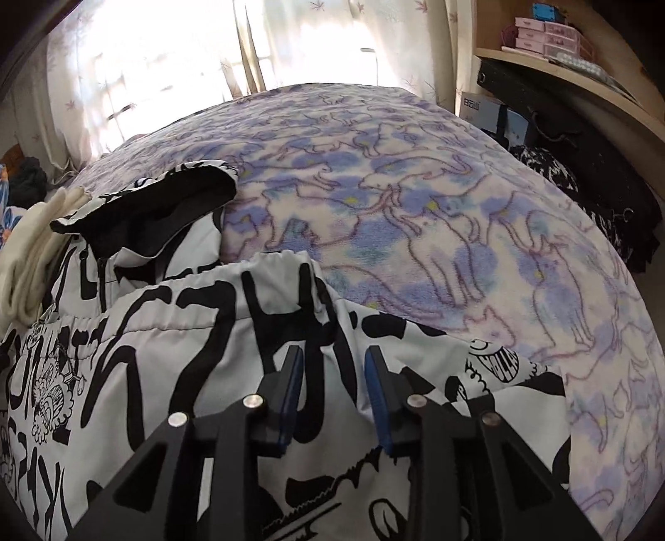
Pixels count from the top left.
The z-distance from the camera to the spot at <251, 433> is 67 mm.
The spot at <480, 296> is at a depth of 167 mm.
Of the spot at <363, 259> and the spot at <524, 179>, the camera is closer to the spot at <363, 259>.
The camera sees the spot at <432, 290> at a depth of 175 mm.
